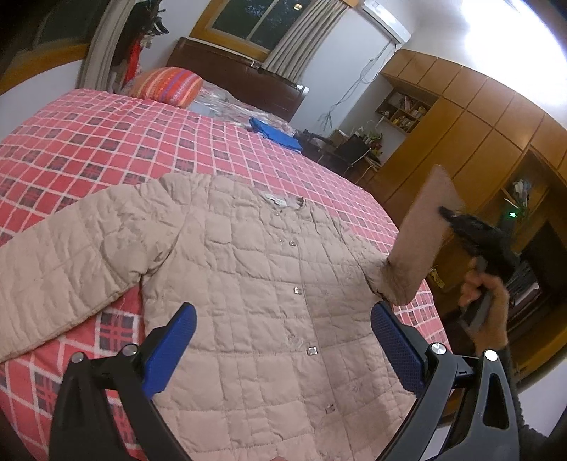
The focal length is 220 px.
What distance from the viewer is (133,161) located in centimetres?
33.7

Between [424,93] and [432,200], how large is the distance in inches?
101.89

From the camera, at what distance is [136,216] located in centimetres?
24.1

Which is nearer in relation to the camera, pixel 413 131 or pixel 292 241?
pixel 292 241

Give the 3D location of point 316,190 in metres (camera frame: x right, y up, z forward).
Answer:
(0.108, 0.163, 0.679)

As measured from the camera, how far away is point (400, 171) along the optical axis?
1857 millimetres

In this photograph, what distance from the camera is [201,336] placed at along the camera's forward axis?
216mm

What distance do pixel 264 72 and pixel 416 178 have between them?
2176 millimetres

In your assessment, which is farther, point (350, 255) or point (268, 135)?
point (268, 135)

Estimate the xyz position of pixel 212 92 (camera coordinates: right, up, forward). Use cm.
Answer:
(-76.6, 161.3, 186.5)

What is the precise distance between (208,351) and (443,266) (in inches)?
78.71

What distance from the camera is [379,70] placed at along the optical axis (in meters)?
2.24

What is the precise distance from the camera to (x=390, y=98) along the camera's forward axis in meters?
2.55

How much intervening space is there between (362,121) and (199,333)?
3.59 metres

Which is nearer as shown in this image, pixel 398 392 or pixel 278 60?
pixel 398 392

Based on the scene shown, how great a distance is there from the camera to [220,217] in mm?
336

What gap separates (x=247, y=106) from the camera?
2.17 m

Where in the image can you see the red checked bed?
(106,142)
